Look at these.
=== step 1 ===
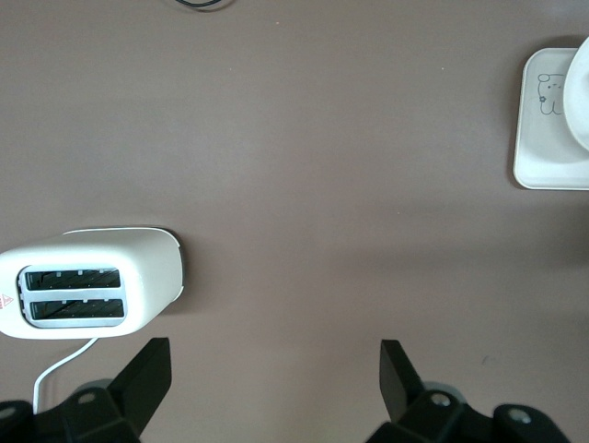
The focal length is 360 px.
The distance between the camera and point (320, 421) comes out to 66 centimetres.
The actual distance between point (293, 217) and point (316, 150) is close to 12 centimetres.
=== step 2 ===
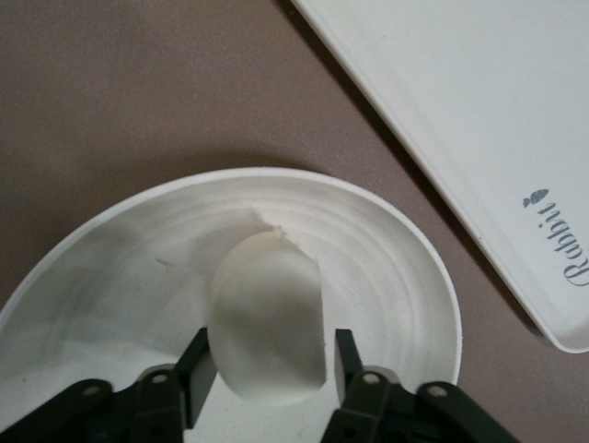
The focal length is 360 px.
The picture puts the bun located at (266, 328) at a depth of 13 centimetres.
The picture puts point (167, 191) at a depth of 12 centimetres.
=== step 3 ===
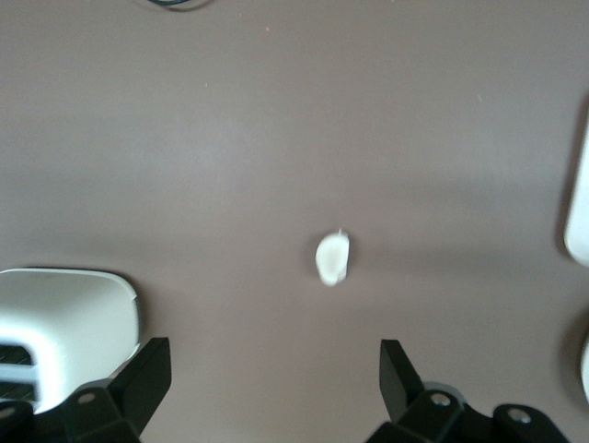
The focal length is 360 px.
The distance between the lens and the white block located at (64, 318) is 38 centimetres.
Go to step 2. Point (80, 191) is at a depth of 13 centimetres.
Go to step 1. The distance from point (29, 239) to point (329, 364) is 58 centimetres.
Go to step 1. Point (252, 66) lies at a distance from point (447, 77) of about 32 centimetres.
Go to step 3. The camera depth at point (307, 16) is 44 centimetres.
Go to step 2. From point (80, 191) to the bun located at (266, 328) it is 9 centimetres.
